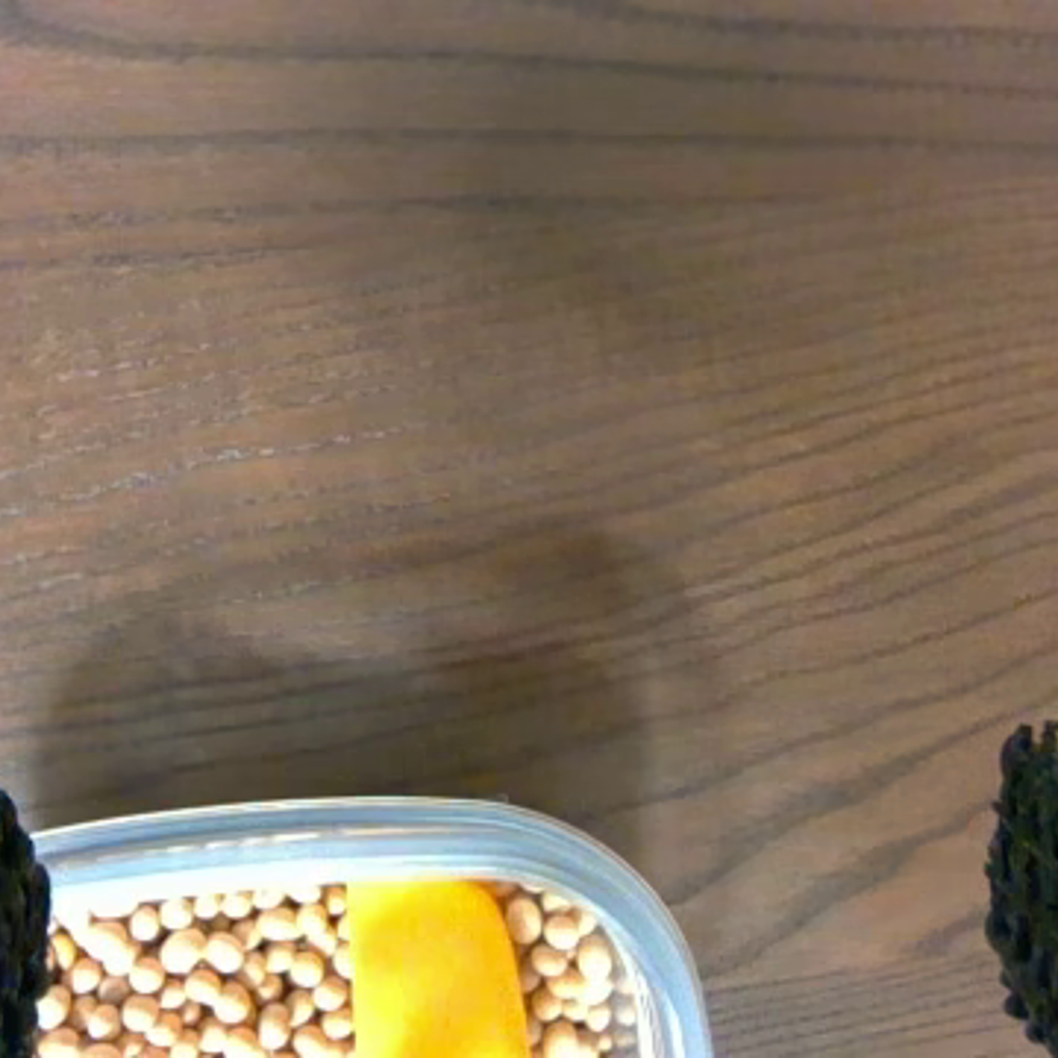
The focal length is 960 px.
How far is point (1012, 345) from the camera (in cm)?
23.7
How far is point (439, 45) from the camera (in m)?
0.229
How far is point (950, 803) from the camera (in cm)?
23.5
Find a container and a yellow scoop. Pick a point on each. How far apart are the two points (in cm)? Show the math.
Container: at (351, 839), depth ~ 16.0 cm
Yellow scoop: at (433, 956), depth ~ 16.7 cm
Gap across the image ~ 2.7 cm
Depth gap = 16.7 - 16.0 = 0.7 cm
Distance = sqrt(gap across the image**2 + depth gap**2) = sqrt(2.7**2 + 0.7**2) = 2.8 cm
